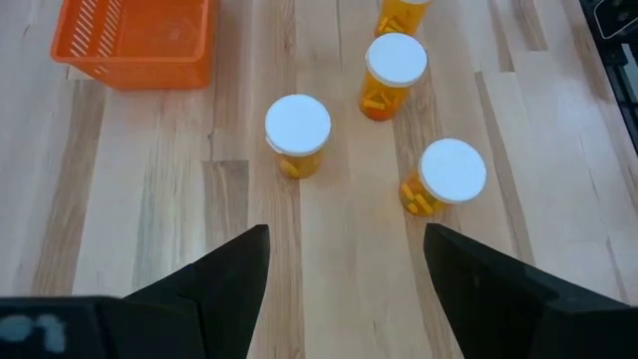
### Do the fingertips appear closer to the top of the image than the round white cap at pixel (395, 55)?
No

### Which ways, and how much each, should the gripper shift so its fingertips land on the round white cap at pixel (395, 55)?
1.8 in to the right, 2.5 in up and 6.5 in forward

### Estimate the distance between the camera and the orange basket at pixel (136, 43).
12.1 in

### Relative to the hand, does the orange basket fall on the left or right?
Left

